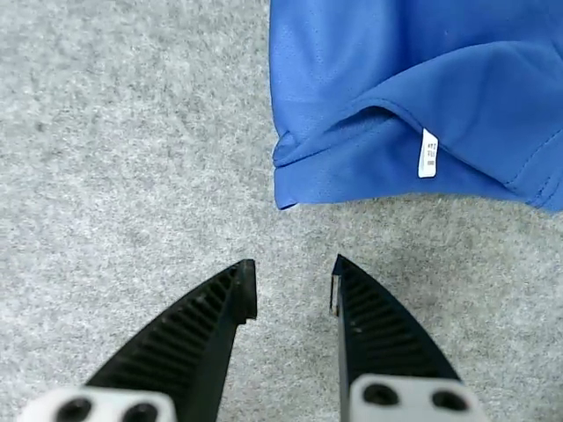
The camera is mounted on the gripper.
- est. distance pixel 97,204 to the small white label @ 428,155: 17.0 cm
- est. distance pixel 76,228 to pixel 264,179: 10.5 cm
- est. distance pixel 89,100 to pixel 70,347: 15.0 cm
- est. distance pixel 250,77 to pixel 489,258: 16.7 cm
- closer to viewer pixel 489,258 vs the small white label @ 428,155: the small white label @ 428,155
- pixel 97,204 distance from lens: 21.2 cm
